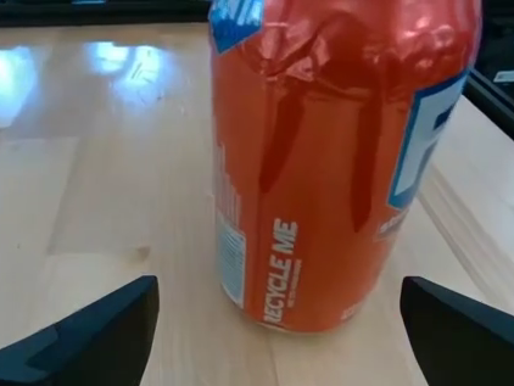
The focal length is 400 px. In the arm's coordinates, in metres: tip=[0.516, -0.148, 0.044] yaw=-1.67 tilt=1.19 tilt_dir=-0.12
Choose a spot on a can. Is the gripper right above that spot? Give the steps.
Can: at (335, 160)
Going straight down, the gripper lands at: (265, 374)
Error right in the image ≈ 0.011 m
Error up in the image ≈ 0.008 m
Image right, in the arm's axes = (cos(yaw), sin(yaw)) = (cos(-1.67), sin(-1.67)) = (-0.099, -0.995)
Image up, in the arm's axes = (-sin(yaw), cos(yaw)) = (0.995, -0.099)
Move = error right × image right + error up × image up = 0.011 × (-0.099, -0.995) + 0.008 × (0.995, -0.099) = (0.007, -0.012) m
New position = tip + move = (0.516, -0.148) + (0.007, -0.012) = (0.523, -0.160) m
Distance to move = √(0.007² + (-0.012)²) = 0.014 m
Lined up (within 0.02 m)? 0.014 < 0.02, so yes
